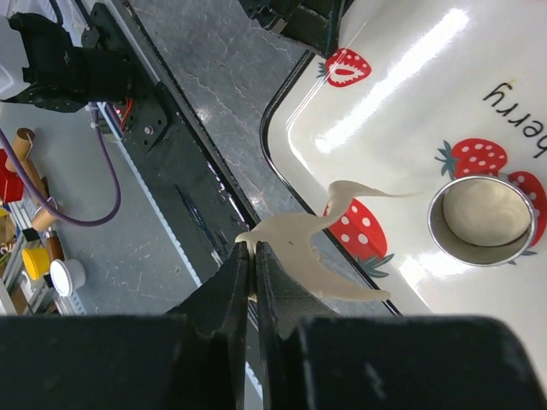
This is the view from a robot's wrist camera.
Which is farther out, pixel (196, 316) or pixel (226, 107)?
Between pixel (196, 316) and pixel (226, 107), the one lying at greater depth is pixel (226, 107).
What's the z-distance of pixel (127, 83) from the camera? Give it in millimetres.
Looking through the camera, pixel (127, 83) is about 446 mm away.
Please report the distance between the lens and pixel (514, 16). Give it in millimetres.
The z-distance from the camera to pixel (514, 16) is 238 mm.
